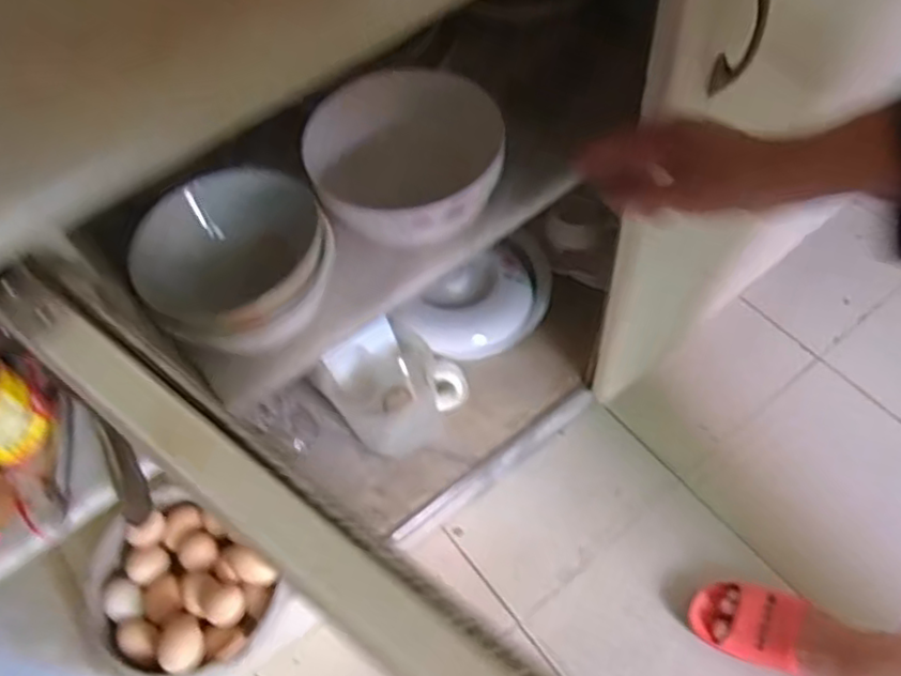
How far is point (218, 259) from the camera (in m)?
0.55
